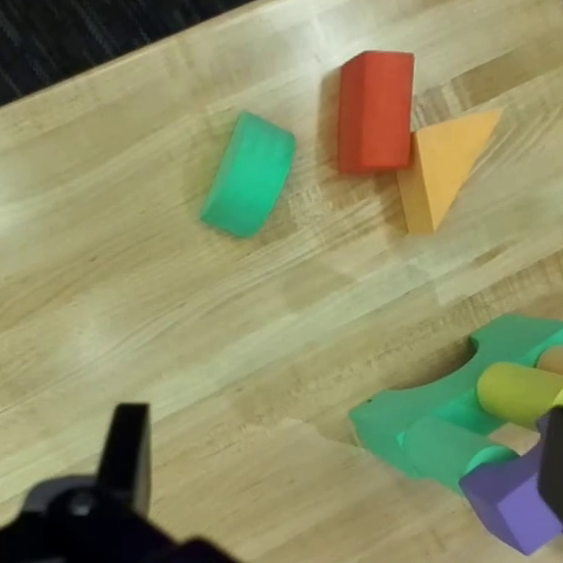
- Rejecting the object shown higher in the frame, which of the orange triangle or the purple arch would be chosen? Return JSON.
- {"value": "the purple arch"}
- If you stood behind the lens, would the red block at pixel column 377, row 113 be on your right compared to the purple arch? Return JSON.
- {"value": "no"}
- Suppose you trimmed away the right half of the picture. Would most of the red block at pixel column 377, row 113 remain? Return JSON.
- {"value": "no"}
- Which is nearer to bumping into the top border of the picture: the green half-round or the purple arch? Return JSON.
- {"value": "the green half-round"}
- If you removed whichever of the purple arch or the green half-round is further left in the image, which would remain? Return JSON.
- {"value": "the purple arch"}
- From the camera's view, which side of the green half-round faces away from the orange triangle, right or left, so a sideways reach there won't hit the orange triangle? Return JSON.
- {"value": "left"}
